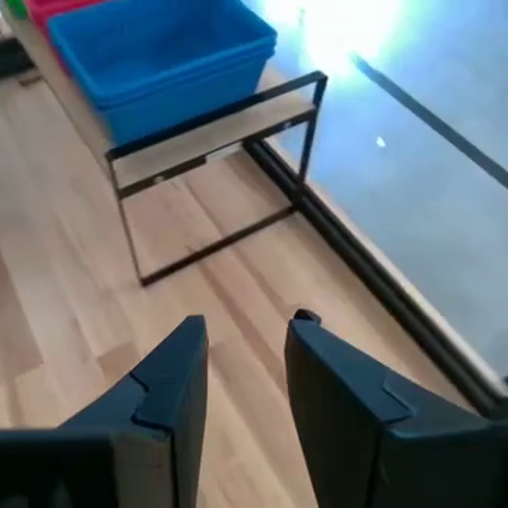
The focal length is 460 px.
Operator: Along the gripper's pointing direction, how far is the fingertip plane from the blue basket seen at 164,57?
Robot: Approximately 14.7 inches.
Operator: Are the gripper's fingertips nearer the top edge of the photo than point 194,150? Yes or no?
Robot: No.
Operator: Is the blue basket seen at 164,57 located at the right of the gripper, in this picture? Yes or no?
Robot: no
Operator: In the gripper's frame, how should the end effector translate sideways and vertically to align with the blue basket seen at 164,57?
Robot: Left by 2.1 inches; up by 3.1 inches.
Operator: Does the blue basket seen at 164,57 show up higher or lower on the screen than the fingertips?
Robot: Higher.
